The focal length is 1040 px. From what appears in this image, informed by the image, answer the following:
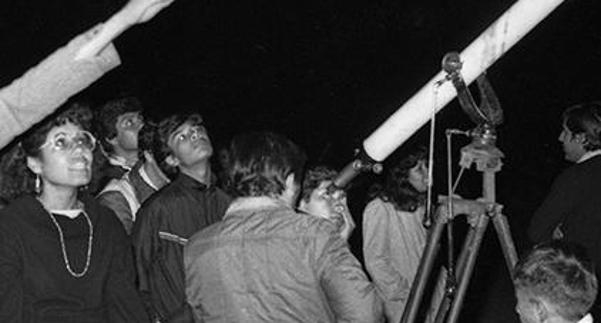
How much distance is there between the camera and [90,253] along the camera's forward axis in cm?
379

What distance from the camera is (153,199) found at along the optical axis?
187 inches

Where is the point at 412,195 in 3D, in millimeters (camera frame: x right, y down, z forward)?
(623, 191, 5880)

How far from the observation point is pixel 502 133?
27025 mm

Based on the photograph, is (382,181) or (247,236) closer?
(247,236)

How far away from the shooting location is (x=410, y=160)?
5.84m

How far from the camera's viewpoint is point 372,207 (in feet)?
19.3

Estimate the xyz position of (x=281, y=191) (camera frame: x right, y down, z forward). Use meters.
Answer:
(-0.07, 0.10, 3.64)

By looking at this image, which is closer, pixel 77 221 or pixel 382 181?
pixel 77 221

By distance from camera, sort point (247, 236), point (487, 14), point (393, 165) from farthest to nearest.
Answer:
point (487, 14)
point (393, 165)
point (247, 236)

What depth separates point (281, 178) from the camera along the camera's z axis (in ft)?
11.9

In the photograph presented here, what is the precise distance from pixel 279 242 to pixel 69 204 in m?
0.88

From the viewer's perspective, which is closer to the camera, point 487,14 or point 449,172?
point 449,172

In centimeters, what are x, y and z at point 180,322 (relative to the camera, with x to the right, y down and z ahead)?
(-53, 71, 459)

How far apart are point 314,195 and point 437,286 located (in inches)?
83.7

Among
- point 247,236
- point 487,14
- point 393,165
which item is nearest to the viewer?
point 247,236

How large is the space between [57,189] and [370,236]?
2.41 meters

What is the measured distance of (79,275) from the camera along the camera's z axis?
3.71 metres

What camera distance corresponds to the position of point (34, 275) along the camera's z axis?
11.9ft

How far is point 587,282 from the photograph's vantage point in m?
3.33

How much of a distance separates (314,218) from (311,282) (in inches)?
8.4

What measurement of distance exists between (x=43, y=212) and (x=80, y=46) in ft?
3.69

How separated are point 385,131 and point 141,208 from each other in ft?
4.64
